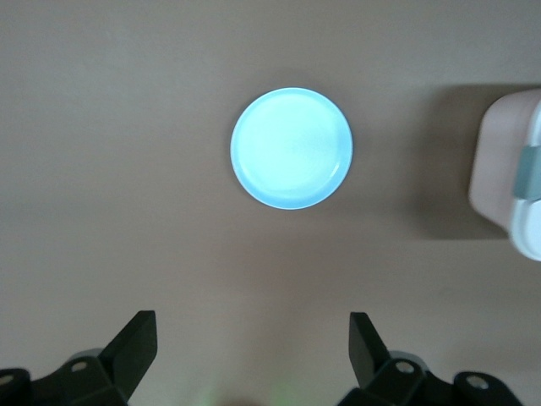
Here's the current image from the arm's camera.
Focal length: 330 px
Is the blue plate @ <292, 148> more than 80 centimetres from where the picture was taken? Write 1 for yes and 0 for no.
0
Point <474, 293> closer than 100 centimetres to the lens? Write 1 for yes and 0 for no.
1
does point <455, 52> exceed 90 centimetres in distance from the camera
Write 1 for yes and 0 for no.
0
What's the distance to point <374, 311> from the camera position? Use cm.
Depth: 61.5 centimetres.
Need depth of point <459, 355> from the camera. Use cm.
Estimated at 65.2 centimetres.
